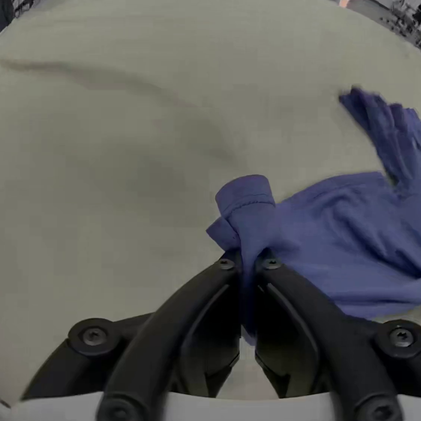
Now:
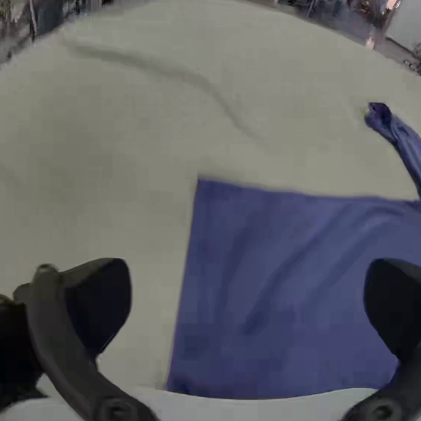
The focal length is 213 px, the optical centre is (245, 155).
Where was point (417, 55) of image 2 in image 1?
[396, 12]
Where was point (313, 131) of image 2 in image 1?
[297, 127]
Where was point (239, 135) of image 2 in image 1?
[203, 149]
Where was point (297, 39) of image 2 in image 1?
[269, 3]
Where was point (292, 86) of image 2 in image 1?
[267, 65]
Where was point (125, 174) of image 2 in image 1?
[74, 229]
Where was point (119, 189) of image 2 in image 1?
[72, 250]
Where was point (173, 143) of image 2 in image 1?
[121, 175]
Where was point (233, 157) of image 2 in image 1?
[199, 184]
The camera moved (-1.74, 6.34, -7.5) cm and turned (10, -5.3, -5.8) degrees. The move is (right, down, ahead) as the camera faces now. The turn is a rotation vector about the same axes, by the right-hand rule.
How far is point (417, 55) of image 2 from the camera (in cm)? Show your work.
Same point in image 1: (396, 12)
Lens distortion: too large to triangulate
Depth by eye ≈ 326.0 cm
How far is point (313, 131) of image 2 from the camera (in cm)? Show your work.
Same point in image 1: (297, 127)
Lens distortion: small
Without the rotation = (297, 127) rotated by (-10, 5.3, 5.8) degrees = (319, 171)
Parallax in y = 171 − 131 = 40 px
Pixels from centre = 171 − 155 = 16 px
Depth = (focal length × move down − pixels from centre × move ahead) / parallax = (213 × 6.34 − 16 × (-7.5)) / 40 = (1350.42 − (-120)) / 40 = 1470.42 / 40 = 36.8 cm
